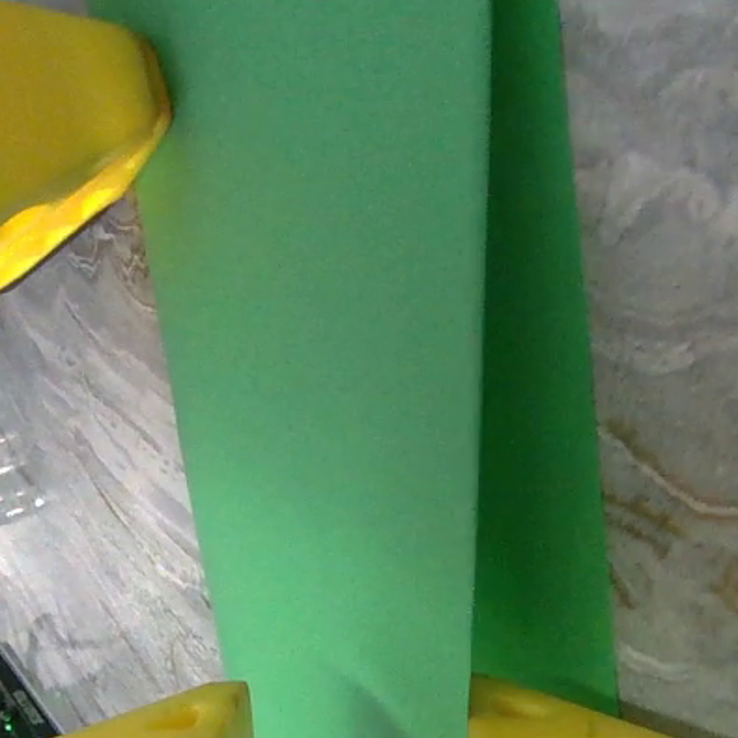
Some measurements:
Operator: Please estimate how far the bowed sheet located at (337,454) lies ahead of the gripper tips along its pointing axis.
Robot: About 3.3 cm.
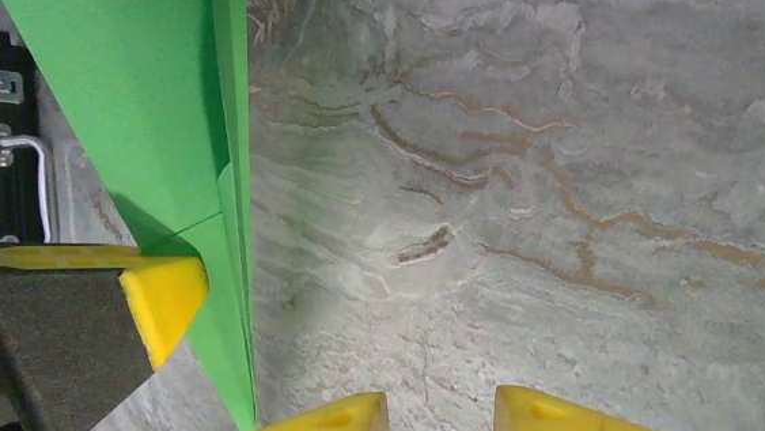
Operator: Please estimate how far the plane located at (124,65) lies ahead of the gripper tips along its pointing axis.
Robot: About 9.5 cm.
